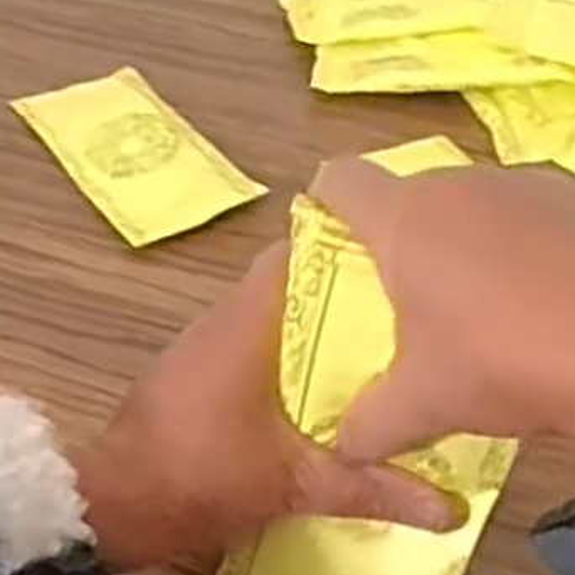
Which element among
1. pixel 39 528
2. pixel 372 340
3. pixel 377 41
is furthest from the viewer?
pixel 377 41

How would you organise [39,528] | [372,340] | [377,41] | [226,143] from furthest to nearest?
[377,41], [226,143], [372,340], [39,528]

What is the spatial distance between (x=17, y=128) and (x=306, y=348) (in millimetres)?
393

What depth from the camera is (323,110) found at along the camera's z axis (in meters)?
0.748

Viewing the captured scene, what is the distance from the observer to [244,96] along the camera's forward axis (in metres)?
0.758

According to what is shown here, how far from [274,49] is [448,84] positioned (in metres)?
0.131

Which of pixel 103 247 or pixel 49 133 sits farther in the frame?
pixel 49 133

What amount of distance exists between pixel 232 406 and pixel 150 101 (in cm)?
37.6

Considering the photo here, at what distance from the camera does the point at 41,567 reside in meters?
0.343

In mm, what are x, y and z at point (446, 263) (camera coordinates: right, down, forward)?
(46, -7, 346)

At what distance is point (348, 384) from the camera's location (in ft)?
1.290

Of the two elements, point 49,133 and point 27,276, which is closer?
point 27,276

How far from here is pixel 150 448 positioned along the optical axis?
385 millimetres

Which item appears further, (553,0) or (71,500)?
(553,0)

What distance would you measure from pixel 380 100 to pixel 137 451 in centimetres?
42.8

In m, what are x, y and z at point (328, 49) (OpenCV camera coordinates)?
(0.028, -0.161, 0.786)

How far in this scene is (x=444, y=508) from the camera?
414mm

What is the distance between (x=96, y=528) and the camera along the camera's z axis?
1.194 feet

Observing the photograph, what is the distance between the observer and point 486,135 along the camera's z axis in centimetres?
72.9

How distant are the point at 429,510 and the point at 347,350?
70mm

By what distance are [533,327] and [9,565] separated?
0.166 m

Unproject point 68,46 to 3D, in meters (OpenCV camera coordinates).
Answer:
(-0.153, -0.169, 0.796)

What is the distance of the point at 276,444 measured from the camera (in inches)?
15.99
